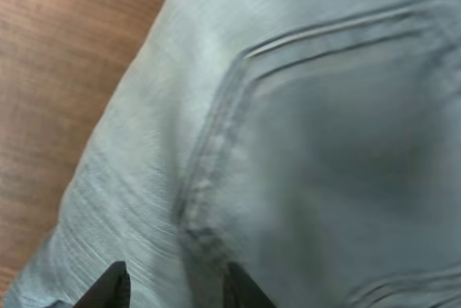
1. Teleop check — nudging the hand 50 mm forward, would it still be short of the blue cloth at <310, 152>?
Yep.
2. So if I just push forward from here, do I pass within 30 mm of the blue cloth at <310, 152>?
Nope.
